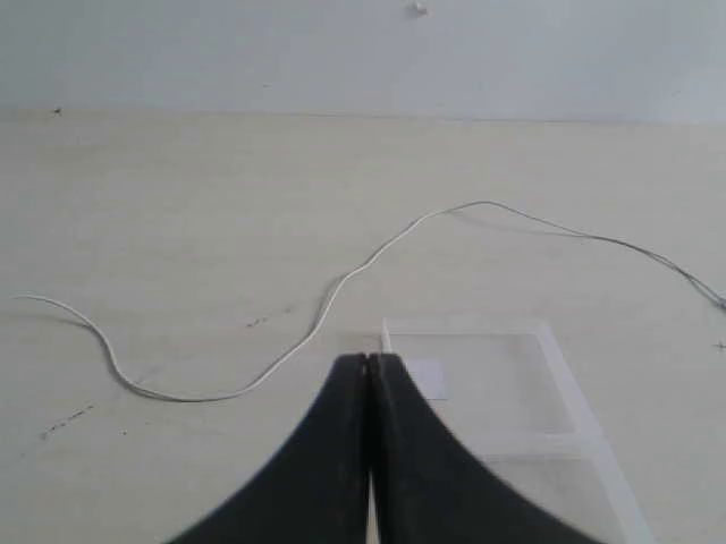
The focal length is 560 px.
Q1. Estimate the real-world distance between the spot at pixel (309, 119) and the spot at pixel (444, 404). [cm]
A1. Around 42.3 centimeters.

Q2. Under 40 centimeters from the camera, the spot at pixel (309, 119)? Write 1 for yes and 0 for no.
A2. 0

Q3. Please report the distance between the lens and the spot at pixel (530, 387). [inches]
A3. About 13.5 inches from the camera.

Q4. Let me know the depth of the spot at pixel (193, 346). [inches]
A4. The spot at pixel (193, 346) sits about 13.9 inches away.

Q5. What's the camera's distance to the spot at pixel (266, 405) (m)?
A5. 0.320 meters, roughly.

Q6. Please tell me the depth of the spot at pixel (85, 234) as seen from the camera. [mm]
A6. About 443 millimeters.

